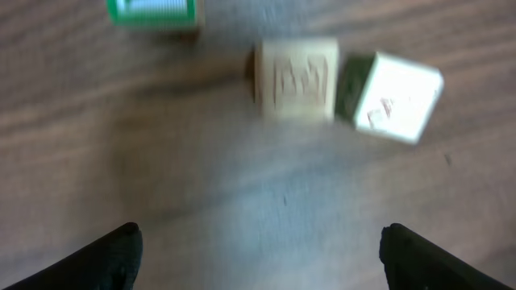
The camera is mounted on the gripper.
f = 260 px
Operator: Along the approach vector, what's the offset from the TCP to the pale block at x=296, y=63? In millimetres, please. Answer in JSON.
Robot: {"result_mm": 35}
